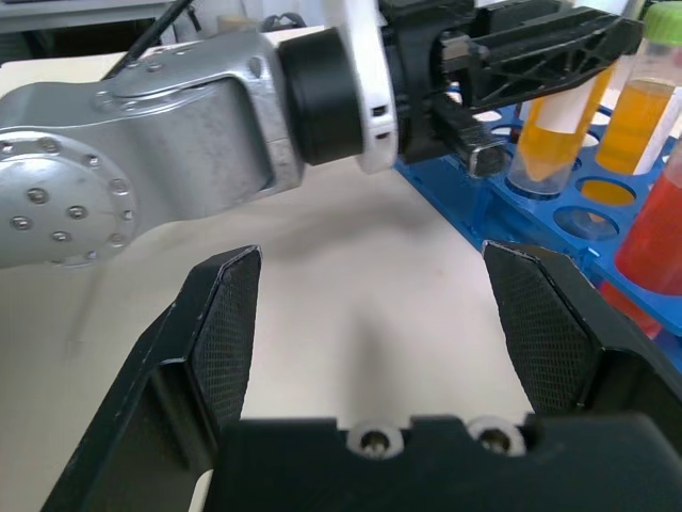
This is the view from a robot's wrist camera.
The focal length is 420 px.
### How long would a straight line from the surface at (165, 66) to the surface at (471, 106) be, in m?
It comes to 0.101 meters.

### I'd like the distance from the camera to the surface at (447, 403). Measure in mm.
I'd say 167 millimeters.

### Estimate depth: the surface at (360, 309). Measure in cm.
It's 20.5 centimeters away.

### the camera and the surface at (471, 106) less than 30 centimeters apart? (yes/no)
Yes

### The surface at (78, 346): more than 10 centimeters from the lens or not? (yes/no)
Yes

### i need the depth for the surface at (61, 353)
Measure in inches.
The surface at (61, 353) sits about 7.4 inches away.

